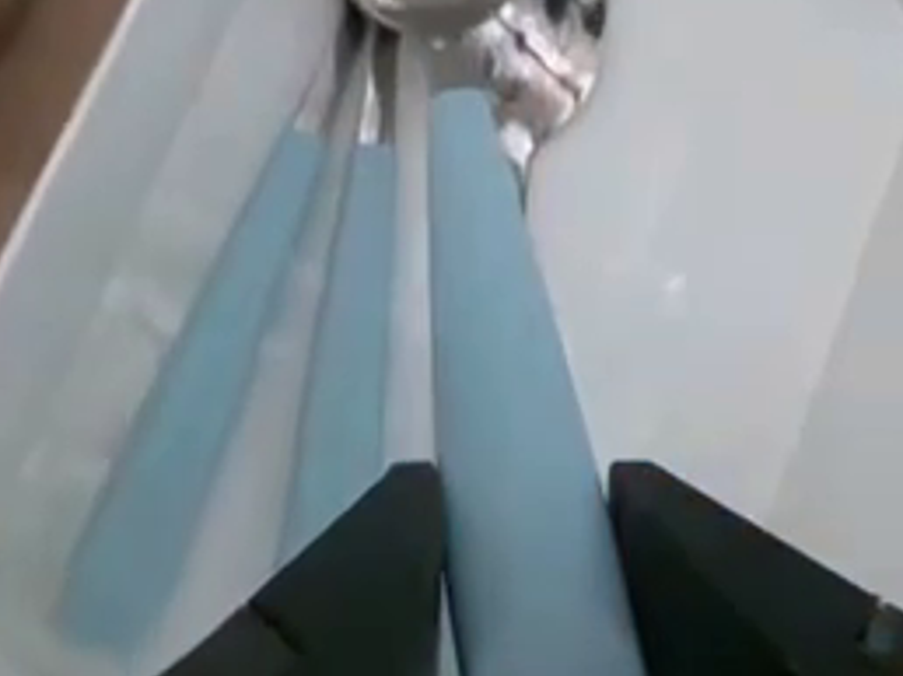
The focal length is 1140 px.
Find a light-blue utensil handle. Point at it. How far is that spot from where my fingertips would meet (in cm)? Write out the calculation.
Where the fingertips would meet: pixel (520, 505), depth: about 10.9 cm
Light-blue utensil handle: pixel (540, 607), depth: about 9.1 cm
Ahead = object depth - fingertip depth = 9.1 - 10.9 = -1.8 cm
Right of the fingertips: about 0.0 cm
Down from the fingertips: about 0.5 cm
Distance = sqrt(ahead^2 + right^2 + down^2) = sqrt((-1.8)^2 + 0.0^2 + 0.5^2) = 1.9 cm
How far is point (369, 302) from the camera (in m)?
0.186
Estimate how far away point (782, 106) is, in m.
0.209
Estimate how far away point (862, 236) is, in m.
0.211
